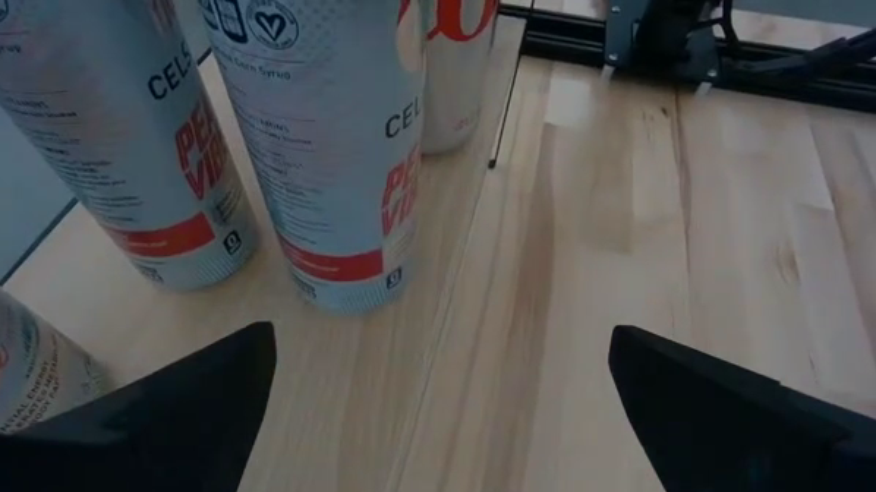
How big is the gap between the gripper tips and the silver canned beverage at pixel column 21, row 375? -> around 5.0 inches
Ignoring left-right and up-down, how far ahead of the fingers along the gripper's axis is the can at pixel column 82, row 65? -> around 1.4 inches
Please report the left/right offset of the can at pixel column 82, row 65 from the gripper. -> left 3.7 inches
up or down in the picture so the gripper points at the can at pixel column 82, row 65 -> up
